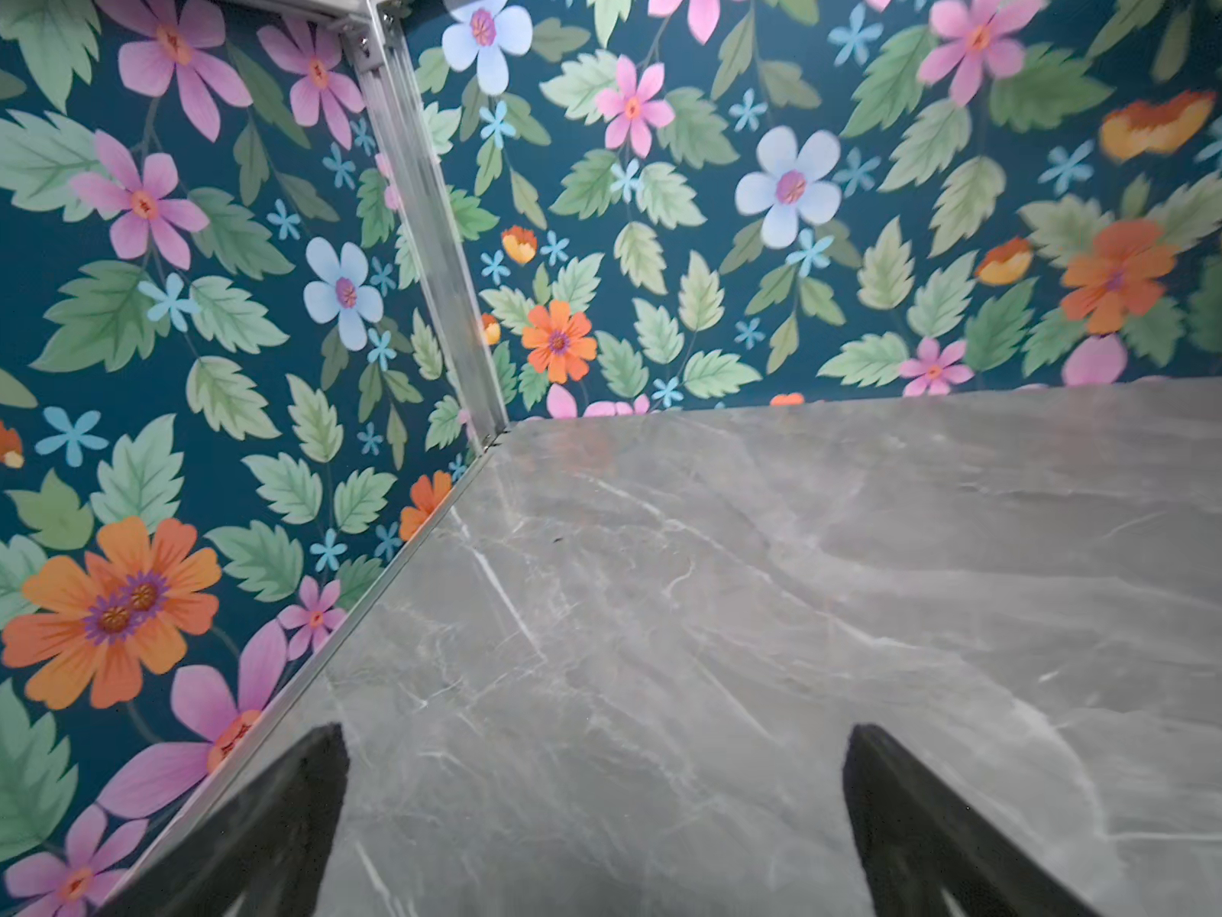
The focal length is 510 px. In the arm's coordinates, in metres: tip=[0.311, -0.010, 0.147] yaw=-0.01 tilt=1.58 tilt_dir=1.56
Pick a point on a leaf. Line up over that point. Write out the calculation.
Leaf: at (10, 785)
Spot straight below the gripper: below the picture
Offset right in the picture ≈ -0.307 m
Offset up in the picture ≈ 0.100 m
Picture right, in the arm's axes = (cos(yaw), sin(yaw)) = (cos(-0.01), sin(-0.01)) = (1.000, -0.010)
Picture up, in the arm's axes = (-sin(yaw), cos(yaw)) = (0.010, 1.000)
Move = offset right · picture right + offset up · picture up = -0.307 · (1.000, -0.010) + 0.100 · (0.010, 1.000) = (-0.306, 0.103) m
Goal = tip + move = (0.311, -0.010) + (-0.306, 0.103) = (0.005, 0.093) m
Distance to move = √((-0.306)² + 0.103²) = 0.323 m
Lined up before moving (within 0.02 m)? 0.323 ≥ 0.02, so no
